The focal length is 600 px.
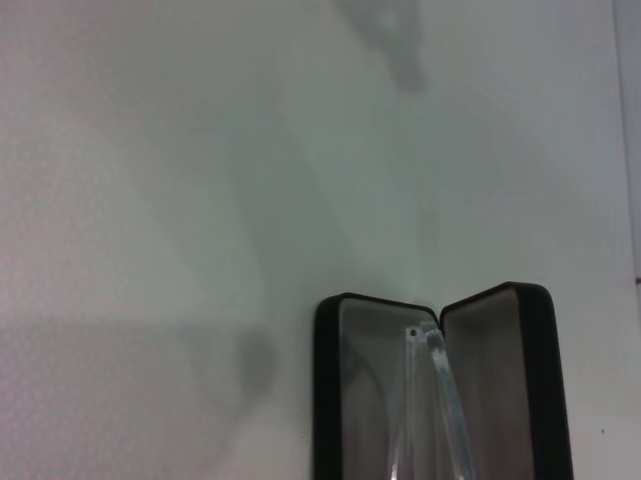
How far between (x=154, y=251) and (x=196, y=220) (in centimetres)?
2.1

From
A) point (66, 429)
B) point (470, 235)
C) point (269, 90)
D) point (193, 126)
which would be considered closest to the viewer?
point (66, 429)

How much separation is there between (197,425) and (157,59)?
0.438 ft

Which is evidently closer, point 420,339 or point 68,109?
point 68,109

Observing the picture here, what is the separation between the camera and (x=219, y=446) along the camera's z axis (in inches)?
8.29

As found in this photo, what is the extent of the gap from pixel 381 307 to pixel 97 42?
0.150 m

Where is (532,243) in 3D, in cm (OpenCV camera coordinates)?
(13.2, 0.1, 39.1)

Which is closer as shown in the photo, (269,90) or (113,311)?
(113,311)

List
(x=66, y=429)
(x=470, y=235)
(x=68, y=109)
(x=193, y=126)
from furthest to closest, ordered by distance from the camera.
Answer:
(x=470, y=235)
(x=193, y=126)
(x=68, y=109)
(x=66, y=429)

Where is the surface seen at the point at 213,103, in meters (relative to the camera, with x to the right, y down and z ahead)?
(-0.045, -0.055, 0.241)

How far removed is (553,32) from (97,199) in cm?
41.9

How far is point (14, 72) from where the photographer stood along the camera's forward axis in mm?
192

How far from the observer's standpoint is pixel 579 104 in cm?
49.4

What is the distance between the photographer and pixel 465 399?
0.255 meters

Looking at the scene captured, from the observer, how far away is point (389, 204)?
30.0 cm

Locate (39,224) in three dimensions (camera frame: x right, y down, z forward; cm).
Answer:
(-8.8, -0.5, 18.7)

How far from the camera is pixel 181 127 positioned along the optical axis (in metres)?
0.228

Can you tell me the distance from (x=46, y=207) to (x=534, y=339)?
0.169 m

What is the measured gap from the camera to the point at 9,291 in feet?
0.584

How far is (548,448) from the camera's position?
204 mm

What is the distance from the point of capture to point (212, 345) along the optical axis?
0.713 ft

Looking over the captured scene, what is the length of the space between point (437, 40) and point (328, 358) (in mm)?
222

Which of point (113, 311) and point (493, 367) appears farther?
point (493, 367)
